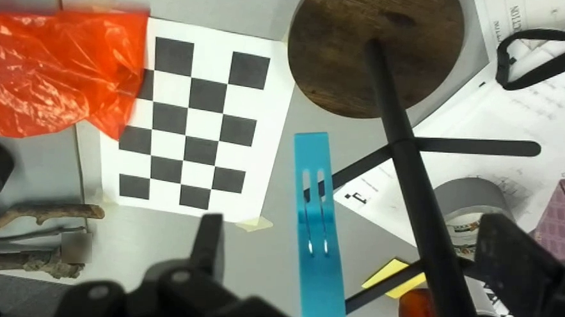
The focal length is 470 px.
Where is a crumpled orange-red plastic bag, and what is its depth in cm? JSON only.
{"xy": [45, 73], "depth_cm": 49.3}
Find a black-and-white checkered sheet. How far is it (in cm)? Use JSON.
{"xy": [201, 123], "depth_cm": 55.1}
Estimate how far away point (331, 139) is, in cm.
55.3
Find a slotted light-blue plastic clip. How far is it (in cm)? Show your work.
Position in the image: (322, 282)
Opposite edges: (296, 236), (337, 235)
Size in pixels = sqrt((337 - 296)^2 + (236 - 235)^2) = 41 px
Actual size: about 2.3 cm
Depth = focal length * actual size / size in pixels = 470 * 2.3 / 41 = 26.4 cm
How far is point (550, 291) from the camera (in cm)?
11.8
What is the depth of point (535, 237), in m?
0.62
